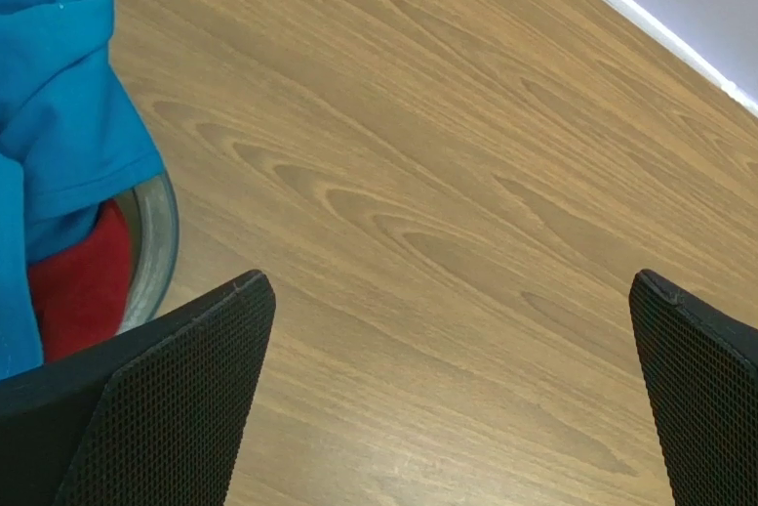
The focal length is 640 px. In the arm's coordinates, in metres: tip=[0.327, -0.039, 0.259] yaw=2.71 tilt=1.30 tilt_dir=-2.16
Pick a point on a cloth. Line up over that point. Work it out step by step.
Cloth: at (0, 139)
Spot straight below the gripper: (248, 392)
Gap right in the picture ~ -0.122 m
Gap up in the picture ~ 0.079 m
Picture right, in the arm's axes = (cos(yaw), sin(yaw)) = (cos(2.71), sin(2.71)) = (-0.908, 0.418)
Picture up, in the arm's axes = (-sin(yaw), cos(yaw)) = (-0.418, -0.908)
Move = gap right * picture right + gap up * picture up = -0.122 * (-0.908, 0.418) + 0.079 * (-0.418, -0.908) = (0.078, -0.123) m
New position = tip + move = (0.327, -0.039) + (0.078, -0.123) = (0.405, -0.162) m
Distance to move = sqrt(0.078**2 + (-0.123)**2) = 0.146 m
Lined up already (within 0.02 m)? 0.146 >= 0.02, so no
